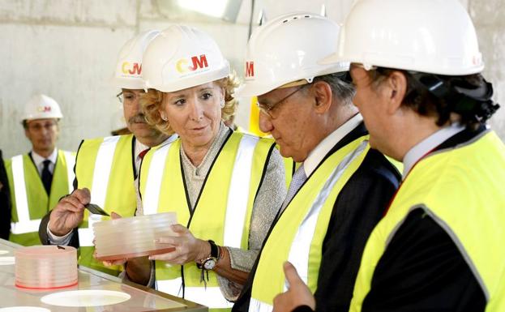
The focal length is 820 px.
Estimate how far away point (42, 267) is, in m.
2.783
